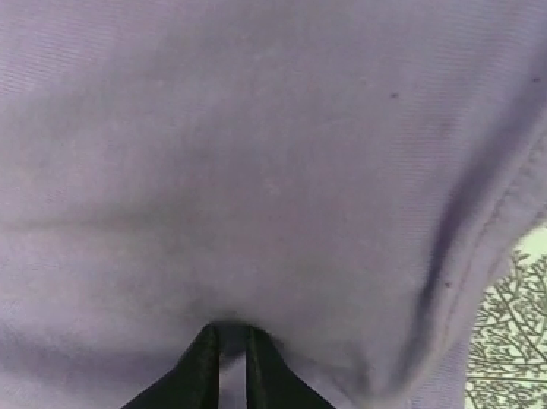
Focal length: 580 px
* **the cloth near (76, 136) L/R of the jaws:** Left
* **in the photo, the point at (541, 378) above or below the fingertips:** Below
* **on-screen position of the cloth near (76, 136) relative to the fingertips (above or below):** Above
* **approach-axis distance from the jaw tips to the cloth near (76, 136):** 0.7 in
